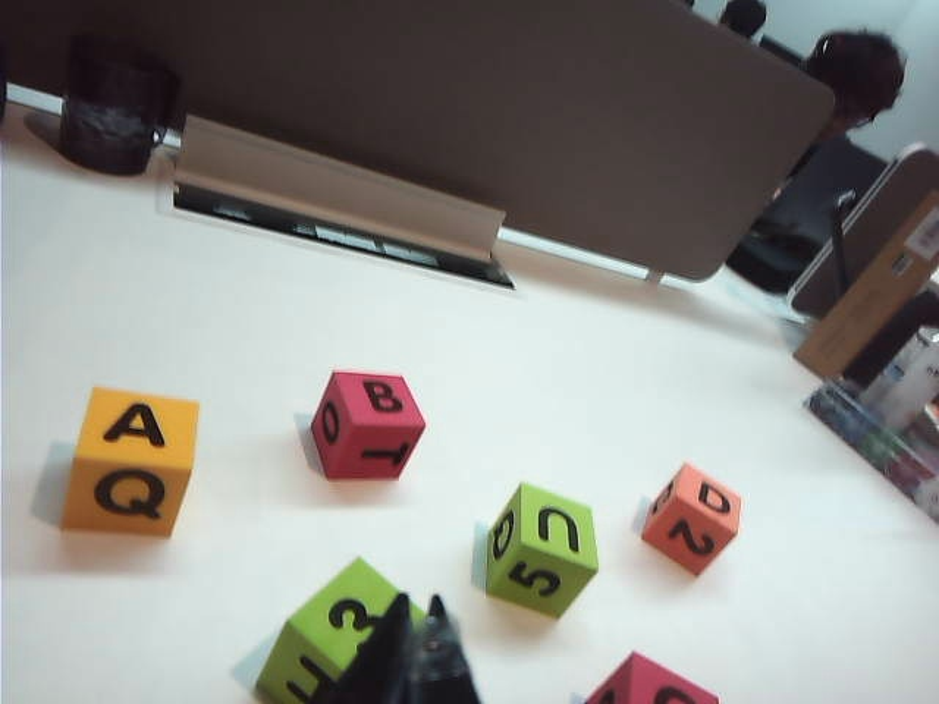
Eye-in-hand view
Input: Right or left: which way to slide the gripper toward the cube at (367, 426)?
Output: Left, that's it.
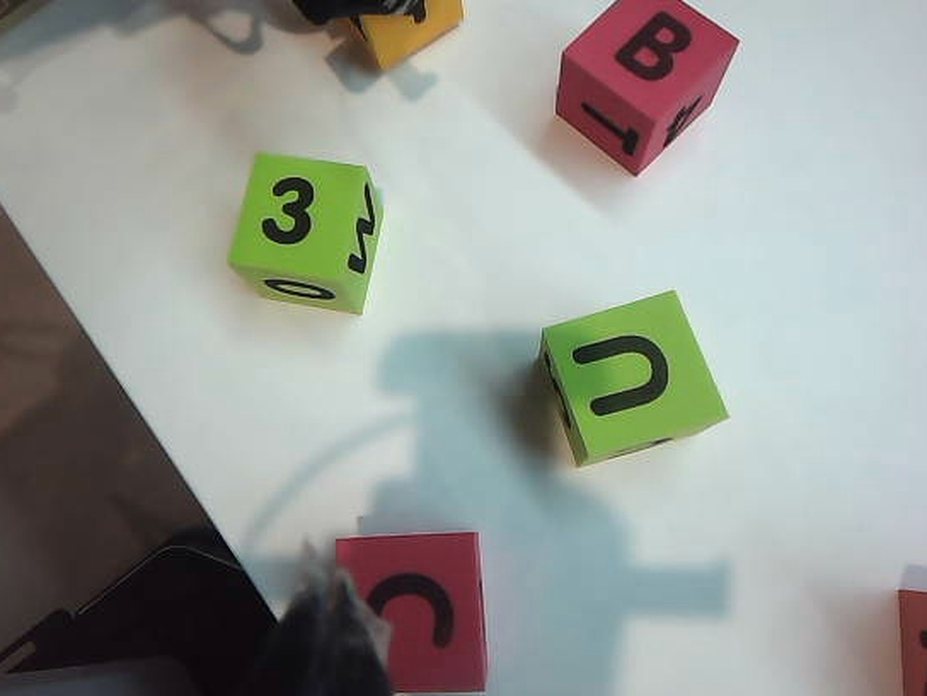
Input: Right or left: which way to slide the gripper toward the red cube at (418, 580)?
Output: Right, that's it.
